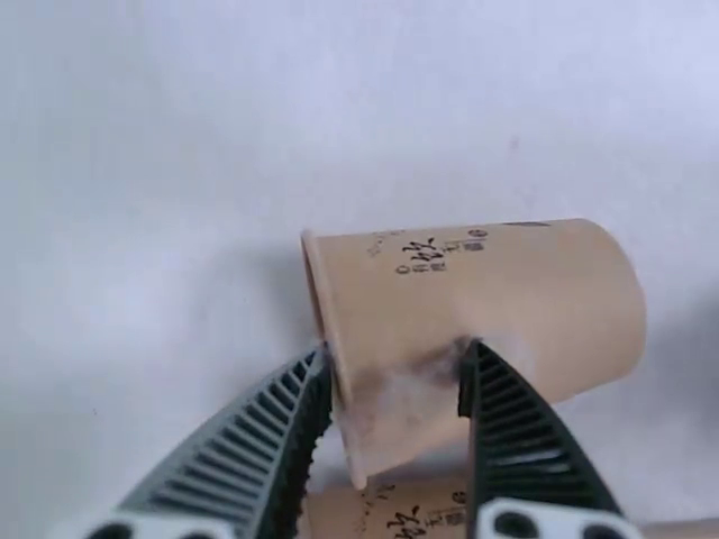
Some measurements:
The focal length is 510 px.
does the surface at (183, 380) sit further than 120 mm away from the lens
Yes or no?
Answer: yes
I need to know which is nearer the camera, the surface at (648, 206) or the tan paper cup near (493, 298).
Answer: The tan paper cup near (493, 298) is nearer.
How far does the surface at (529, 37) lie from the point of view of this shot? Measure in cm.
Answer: Looks like 17.9 cm.
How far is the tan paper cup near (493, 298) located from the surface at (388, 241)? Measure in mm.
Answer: Somewhere around 31 mm.
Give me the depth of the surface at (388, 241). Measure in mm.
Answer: Estimated at 136 mm.
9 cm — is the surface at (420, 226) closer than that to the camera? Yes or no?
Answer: no
